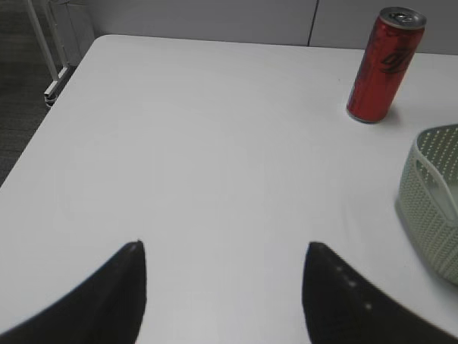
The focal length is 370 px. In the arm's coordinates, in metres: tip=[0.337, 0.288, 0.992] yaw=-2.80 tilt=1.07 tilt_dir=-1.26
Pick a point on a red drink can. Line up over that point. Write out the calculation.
Red drink can: pixel (398, 30)
Spot straight below the gripper: below the image
Gap right in the image ≈ 0.206 m
Gap up in the image ≈ 0.350 m
Image right, in the arm's axes = (cos(yaw), sin(yaw)) = (cos(-2.80), sin(-2.80)) = (-0.942, -0.335)
Image up, in the arm's axes = (-sin(yaw), cos(yaw)) = (0.335, -0.942)
Move = gap right × image right + gap up × image up = 0.206 × (-0.942, -0.335) + 0.350 × (0.335, -0.942) = (-0.077, -0.399) m
Target = tip + move = (0.337, 0.288) + (-0.077, -0.399) = (0.260, -0.111) m
Distance to move = √((-0.077)² + (-0.399)²) = 0.406 m
Lined up to begin with (within 0.02 m)? 0.406 ≥ 0.02, so no
